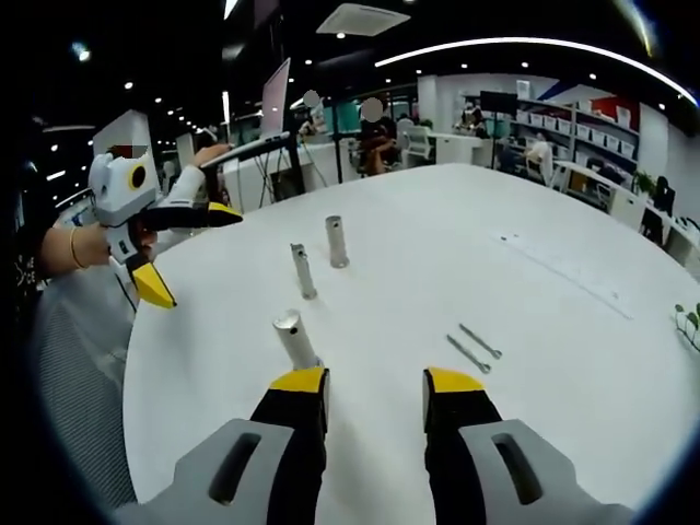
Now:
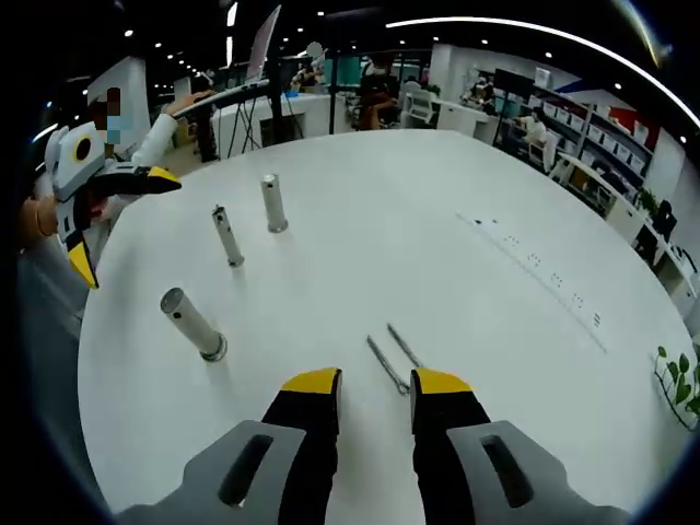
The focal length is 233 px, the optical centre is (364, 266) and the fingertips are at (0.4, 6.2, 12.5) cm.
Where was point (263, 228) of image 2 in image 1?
[327, 264]
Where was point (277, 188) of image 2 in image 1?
[340, 228]
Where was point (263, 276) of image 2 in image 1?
[342, 302]
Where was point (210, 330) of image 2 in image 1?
[311, 350]
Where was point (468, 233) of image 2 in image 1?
[500, 248]
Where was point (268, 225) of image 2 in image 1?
[331, 262]
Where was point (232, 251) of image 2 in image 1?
[308, 284]
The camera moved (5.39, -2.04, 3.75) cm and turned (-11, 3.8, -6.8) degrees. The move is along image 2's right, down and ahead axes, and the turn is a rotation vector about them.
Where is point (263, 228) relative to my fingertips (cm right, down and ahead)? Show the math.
Match in image 1: (327, 264)
Lens distortion: too large to triangulate
Depth: about 25.4 cm
Right of the camera: about -12.1 cm
Down from the camera: about -4.6 cm
Offset = (right, down, depth) - fingertips = (-12.1, -4.6, 25.4) - (0.4, 6.2, 12.5) = (-12.5, -10.8, 12.9) cm
Is that point where the fingertips would close? no
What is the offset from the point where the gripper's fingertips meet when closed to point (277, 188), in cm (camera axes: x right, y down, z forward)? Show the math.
Match in image 1: (340, 228)
Lens distortion: too large to triangulate
Depth: about 22.4 cm
Right of the camera: about -9.3 cm
Down from the camera: about -8.3 cm
Offset = (right, down, depth) - fingertips = (-9.3, -8.3, 22.4) - (0.4, 6.2, 12.5) = (-9.7, -14.5, 9.9) cm
Is that point where the fingertips would close? no
